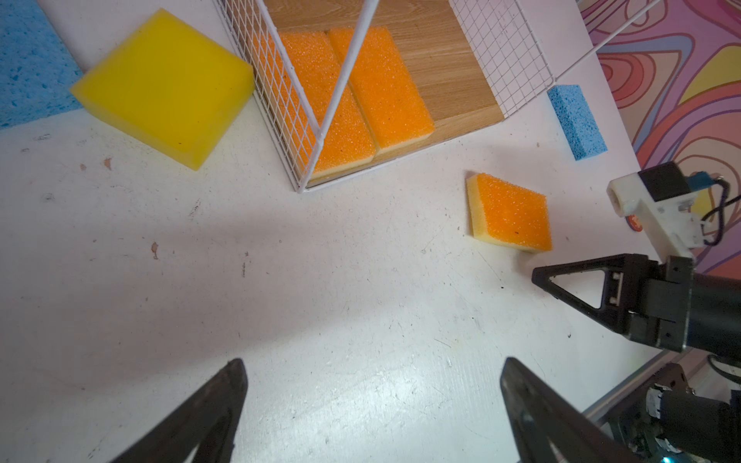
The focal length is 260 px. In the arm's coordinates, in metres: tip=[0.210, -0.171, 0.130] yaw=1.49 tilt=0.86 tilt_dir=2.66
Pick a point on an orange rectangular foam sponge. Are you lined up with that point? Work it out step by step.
Orange rectangular foam sponge: at (508, 208)
Going straight down, the gripper lands at: (304, 344)
Gap right in the image ≈ 0.216 m
Gap up in the image ≈ 0.129 m
Image right, in the arm's axes = (cos(yaw), sin(yaw)) = (cos(1.49), sin(1.49)) = (0.081, 0.997)
Image up, in the arm's axes = (-sin(yaw), cos(yaw)) = (-0.997, 0.081)
Move = gap right * image right + gap up * image up = 0.216 * (0.081, 0.997) + 0.129 * (-0.997, 0.081) = (-0.111, 0.226) m
Goal = tip + move = (0.210, -0.171) + (-0.111, 0.226) = (0.099, 0.055) m
Length of the move = sqrt((-0.111)^2 + 0.226^2) = 0.252 m
Lined up (within 0.02 m)? 0.252 >= 0.02, so no
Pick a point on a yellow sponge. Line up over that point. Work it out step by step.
Yellow sponge: at (171, 87)
Going straight down, the gripper lands at: (304, 344)
Gap right in the image ≈ -0.109 m
Gap up in the image ≈ 0.161 m
Image right, in the arm's axes = (cos(yaw), sin(yaw)) = (cos(1.49), sin(1.49)) = (0.081, 0.997)
Image up, in the arm's axes = (-sin(yaw), cos(yaw)) = (-0.997, 0.081)
Move = gap right * image right + gap up * image up = -0.109 * (0.081, 0.997) + 0.161 * (-0.997, 0.081) = (-0.169, -0.096) m
Goal = tip + move = (0.210, -0.171) + (-0.169, -0.096) = (0.041, -0.267) m
Length of the move = sqrt((-0.169)^2 + (-0.096)^2) = 0.194 m
Lined up already (within 0.02 m)? 0.194 >= 0.02, so no
